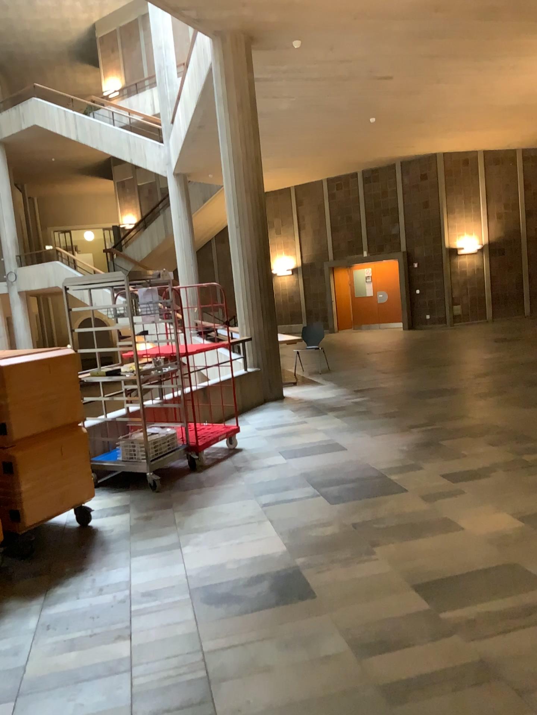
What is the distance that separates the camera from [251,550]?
3518 mm

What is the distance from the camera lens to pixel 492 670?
7.49ft

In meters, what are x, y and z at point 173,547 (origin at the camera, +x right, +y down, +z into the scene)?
(-0.59, 1.18, 3.65)

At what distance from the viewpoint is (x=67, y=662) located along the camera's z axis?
259 centimetres

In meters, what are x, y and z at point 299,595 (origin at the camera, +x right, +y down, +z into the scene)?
(0.15, 1.19, 2.96)

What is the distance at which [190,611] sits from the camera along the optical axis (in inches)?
114

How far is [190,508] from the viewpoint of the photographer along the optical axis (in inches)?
169

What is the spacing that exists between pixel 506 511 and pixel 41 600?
2762mm

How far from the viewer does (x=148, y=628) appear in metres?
2.77

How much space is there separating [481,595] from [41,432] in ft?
8.91

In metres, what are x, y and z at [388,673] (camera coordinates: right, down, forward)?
(0.46, 1.23, 2.31)

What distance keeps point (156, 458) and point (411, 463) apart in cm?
209

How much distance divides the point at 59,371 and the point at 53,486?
75cm

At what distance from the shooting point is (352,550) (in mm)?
3398

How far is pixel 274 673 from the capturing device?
238 centimetres

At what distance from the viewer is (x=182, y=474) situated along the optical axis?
16.3ft
